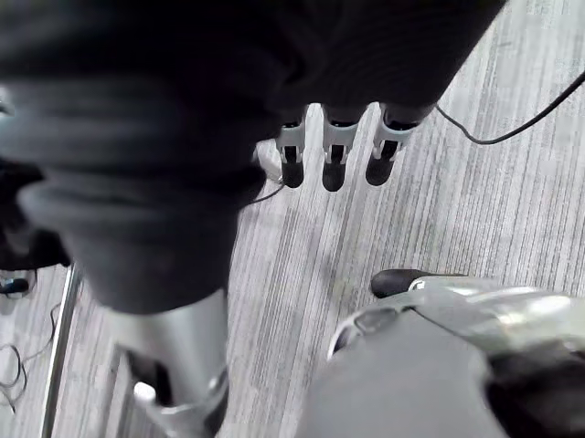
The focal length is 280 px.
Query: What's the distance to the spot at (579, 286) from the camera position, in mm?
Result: 458 millimeters
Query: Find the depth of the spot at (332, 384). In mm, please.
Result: 161 millimeters
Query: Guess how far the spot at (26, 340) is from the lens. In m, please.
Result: 0.863 meters
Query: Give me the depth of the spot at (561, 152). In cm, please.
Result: 48.2 centimeters
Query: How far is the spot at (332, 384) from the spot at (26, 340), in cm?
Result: 113.6 centimeters
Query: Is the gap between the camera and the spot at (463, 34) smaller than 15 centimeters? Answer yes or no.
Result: yes
